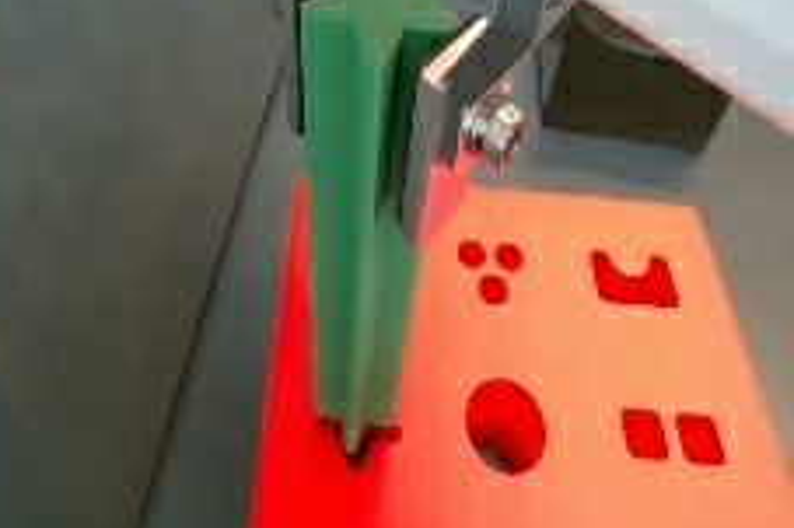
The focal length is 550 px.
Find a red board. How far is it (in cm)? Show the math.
Pixel: (585, 473)
Endpoints: (264, 449), (778, 449)
Size in pixels = 778 − 264 = 514 px
Physical size ≈ 22.7 cm
Depth = focal length × physical size ÷ size in pixels = 550 × 22.7 ÷ 514 = 24.3 cm
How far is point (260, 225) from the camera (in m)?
0.365
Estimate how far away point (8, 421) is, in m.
0.232
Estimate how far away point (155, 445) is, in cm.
28.3
